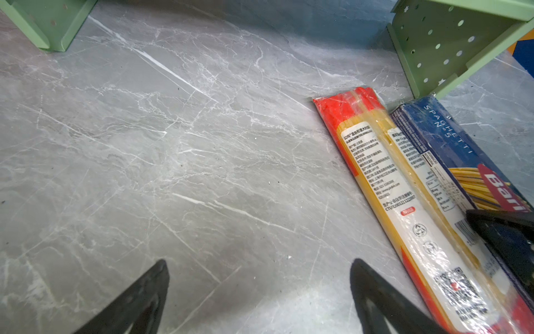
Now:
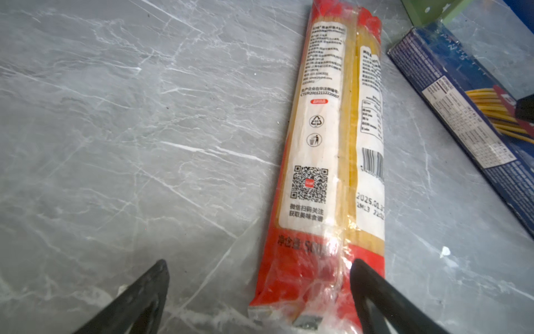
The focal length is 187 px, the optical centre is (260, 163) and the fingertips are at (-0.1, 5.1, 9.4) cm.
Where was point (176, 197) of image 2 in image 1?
[177, 241]
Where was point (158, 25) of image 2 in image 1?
[184, 96]
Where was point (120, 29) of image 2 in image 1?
[156, 100]
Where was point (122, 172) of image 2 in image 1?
[141, 216]
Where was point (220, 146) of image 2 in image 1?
[218, 200]
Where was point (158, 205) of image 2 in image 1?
[162, 246]
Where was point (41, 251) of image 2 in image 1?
[77, 273]
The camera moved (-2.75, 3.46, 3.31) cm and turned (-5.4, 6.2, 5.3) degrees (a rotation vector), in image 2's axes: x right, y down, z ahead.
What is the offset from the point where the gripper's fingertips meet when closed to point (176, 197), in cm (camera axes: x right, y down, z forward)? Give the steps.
Match in image 1: (177, 241)
Lens distortion: small, but non-square pixels can throw off triangulation
Depth by eye ≈ 13.2 cm
Right of the camera ≈ -5.9 cm
Down from the camera ≈ 2.2 cm
Offset = (right, down, depth) - fingertips = (-5.9, 2.2, 13.2) - (-0.1, 5.1, 9.4) = (-5.8, -2.9, 3.8) cm
Would closing now pinch that exact spot? no
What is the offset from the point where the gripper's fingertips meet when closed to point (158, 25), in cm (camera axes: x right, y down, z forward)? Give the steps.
Match in image 1: (184, 96)
Lens distortion: small
Without the rotation = (184, 96) rotated by (5.4, -6.2, -5.3) degrees = (148, 80)
Shift in y = 80 - 25 = 55 px
Pixels from centre = 80 - 163 = -83 px
Depth = (focal length * move down - pixels from centre * move ahead) / shift = (187 * 3.46 - (-83) * 3.31) / 55 = (647.02 - (-274.73)) / 55 = 921.75 / 55 = 16.8 cm
Right of the camera ≈ -9.1 cm
Down from the camera ≈ -11.6 cm
Offset = (right, down, depth) - fingertips = (-9.1, -11.6, 16.8) - (-0.1, 5.1, 9.4) = (-9.0, -16.7, 7.4) cm
Would closing now pinch that exact spot? no
